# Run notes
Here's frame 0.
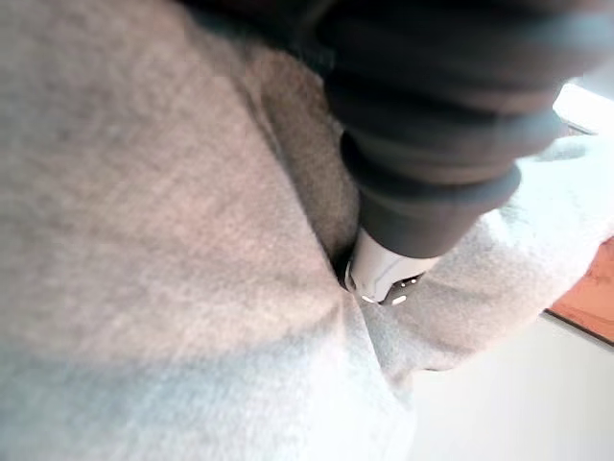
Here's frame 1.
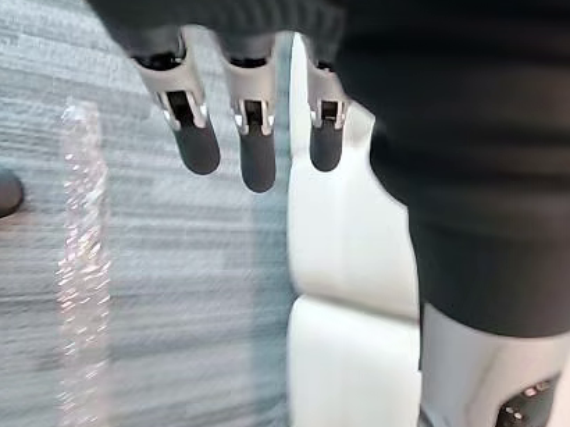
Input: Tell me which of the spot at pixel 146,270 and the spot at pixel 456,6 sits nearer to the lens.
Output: the spot at pixel 456,6
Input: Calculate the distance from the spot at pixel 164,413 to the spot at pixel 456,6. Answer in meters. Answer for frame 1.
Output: 0.651 meters
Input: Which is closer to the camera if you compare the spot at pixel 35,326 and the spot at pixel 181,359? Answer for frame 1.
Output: the spot at pixel 35,326
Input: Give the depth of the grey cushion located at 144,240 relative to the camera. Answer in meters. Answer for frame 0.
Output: 0.057 meters
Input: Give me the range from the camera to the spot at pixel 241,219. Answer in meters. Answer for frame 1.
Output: 0.670 meters
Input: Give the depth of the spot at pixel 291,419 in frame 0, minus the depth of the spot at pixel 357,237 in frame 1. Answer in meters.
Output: -0.410 meters
